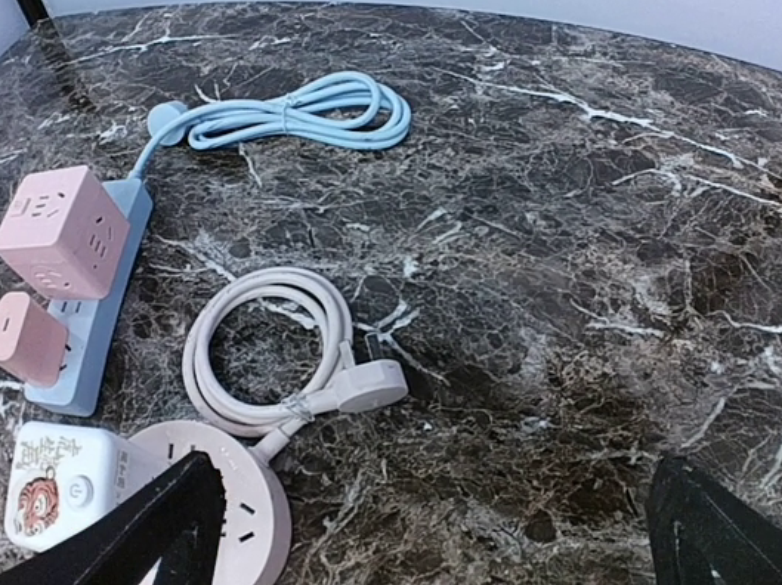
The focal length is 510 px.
Given the pink cube at (62, 229) and the white cube at (58, 483), the object closer to the gripper's fingertips is the white cube.
Pushing the small pink plug to the white cube at (58, 483) moves it, in depth from the camera, closer
Pushing the blue power strip to the white cube at (58, 483) moves it, in depth from the camera, closer
The vertical direction in the picture that takes the blue power strip to the pink cube at (62, 229) is up.
From the camera's view, the blue power strip is located, with respect to the hand, on the left.
